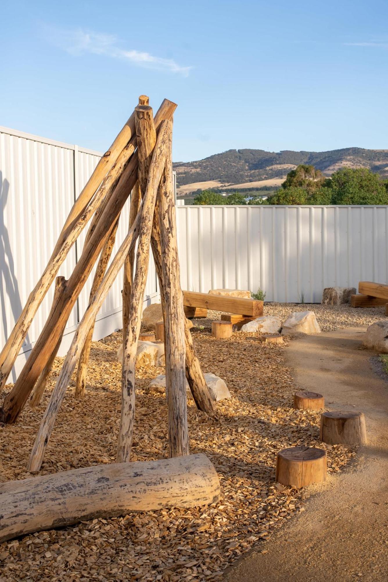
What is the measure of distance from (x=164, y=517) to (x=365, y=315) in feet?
26.4

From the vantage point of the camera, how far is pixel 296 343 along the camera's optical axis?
26.8 ft

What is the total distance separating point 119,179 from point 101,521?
253 cm

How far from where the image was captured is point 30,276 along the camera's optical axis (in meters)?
6.48

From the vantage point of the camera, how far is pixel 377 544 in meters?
2.81

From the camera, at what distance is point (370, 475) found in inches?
144

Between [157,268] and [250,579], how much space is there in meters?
2.25

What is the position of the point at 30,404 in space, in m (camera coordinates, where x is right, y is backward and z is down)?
(-1.41, -4.91, 0.97)

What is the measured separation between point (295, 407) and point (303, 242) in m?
7.57

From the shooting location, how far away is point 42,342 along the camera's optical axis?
4496 millimetres

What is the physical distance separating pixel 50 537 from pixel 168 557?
0.61 meters

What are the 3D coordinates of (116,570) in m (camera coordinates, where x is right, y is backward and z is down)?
(-0.35, -2.61, 1.28)

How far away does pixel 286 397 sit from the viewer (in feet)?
18.0

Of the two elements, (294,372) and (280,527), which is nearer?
(280,527)

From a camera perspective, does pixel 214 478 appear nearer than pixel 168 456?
Yes

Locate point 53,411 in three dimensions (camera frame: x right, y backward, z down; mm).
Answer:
(-877, -3547, 751)

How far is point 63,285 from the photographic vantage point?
4.49 meters

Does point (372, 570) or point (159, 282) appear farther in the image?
point (159, 282)

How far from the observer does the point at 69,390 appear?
5.61 meters

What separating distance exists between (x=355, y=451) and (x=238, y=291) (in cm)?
639

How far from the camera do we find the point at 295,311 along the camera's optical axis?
36.0ft

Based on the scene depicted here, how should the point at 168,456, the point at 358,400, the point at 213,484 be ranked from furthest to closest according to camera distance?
the point at 358,400
the point at 168,456
the point at 213,484

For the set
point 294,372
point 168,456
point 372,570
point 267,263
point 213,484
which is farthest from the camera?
point 267,263
